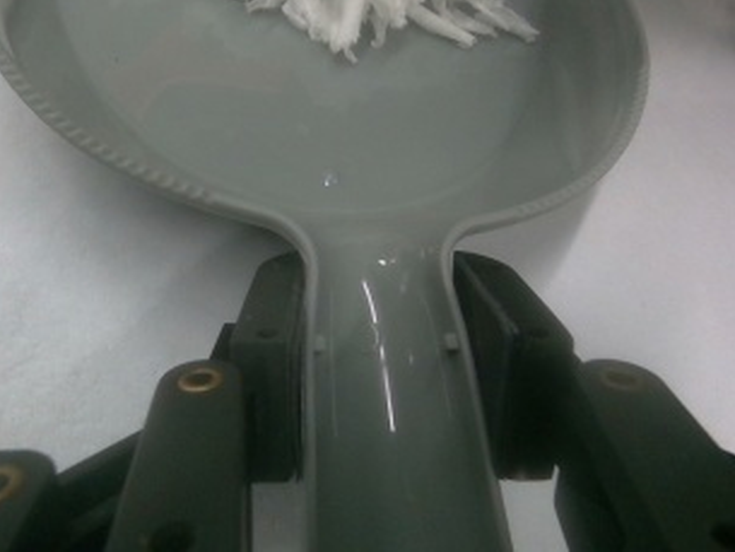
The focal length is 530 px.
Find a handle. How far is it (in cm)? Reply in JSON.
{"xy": [403, 490], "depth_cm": 7.2}
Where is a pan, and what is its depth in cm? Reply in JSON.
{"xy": [398, 150], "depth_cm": 14.3}
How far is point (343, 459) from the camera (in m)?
0.074
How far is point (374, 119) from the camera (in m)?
0.150
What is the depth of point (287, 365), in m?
0.073
